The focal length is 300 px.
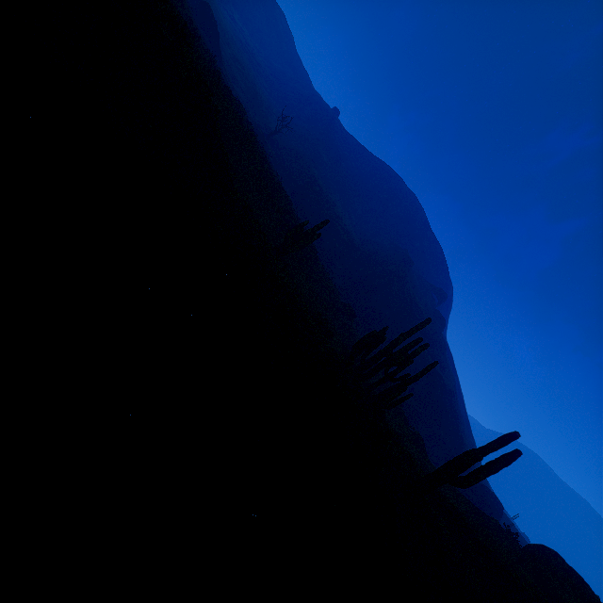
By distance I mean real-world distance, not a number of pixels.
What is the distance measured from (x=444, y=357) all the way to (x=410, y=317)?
11900 mm

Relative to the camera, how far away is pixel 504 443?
846 cm

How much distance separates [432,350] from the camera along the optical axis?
2170 inches

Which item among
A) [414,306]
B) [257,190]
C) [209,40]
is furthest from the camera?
[414,306]

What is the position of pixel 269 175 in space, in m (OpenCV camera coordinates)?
(-2.76, -10.98, 26.33)

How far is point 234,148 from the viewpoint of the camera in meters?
20.9

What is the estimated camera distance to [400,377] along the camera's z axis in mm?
14867

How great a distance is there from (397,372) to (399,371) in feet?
0.34

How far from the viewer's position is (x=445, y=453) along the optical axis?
40.8m

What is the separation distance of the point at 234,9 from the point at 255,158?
84.5m

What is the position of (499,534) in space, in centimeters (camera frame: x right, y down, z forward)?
(1235, 1453, 1878)

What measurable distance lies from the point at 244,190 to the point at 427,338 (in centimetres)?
4691

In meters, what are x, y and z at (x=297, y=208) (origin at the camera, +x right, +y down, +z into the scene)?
(-0.68, -14.87, 48.31)

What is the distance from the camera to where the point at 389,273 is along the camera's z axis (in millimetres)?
57531

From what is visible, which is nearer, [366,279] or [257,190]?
[257,190]

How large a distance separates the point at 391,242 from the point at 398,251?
4.59 m

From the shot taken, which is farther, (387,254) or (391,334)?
(387,254)

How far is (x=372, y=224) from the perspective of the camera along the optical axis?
7481 centimetres

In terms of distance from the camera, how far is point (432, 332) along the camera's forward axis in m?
57.8

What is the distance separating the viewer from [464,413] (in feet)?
212

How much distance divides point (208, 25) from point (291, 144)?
2439cm

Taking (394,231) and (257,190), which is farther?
(394,231)

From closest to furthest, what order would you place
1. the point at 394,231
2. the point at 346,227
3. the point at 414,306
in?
1. the point at 414,306
2. the point at 346,227
3. the point at 394,231
